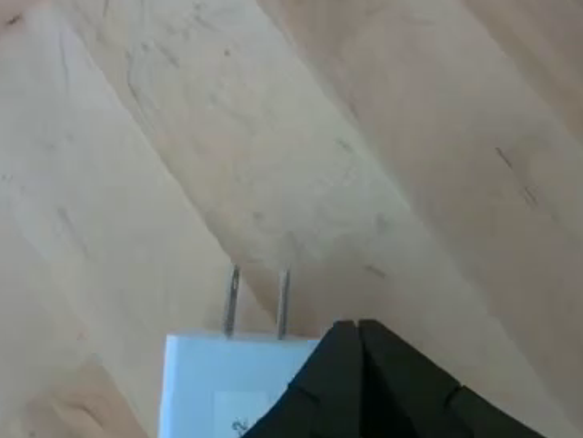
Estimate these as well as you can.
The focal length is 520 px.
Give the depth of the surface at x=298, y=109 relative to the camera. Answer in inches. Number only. 5.3
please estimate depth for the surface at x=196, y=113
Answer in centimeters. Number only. 13.9
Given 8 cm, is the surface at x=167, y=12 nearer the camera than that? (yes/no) no
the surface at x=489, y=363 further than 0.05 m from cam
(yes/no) yes
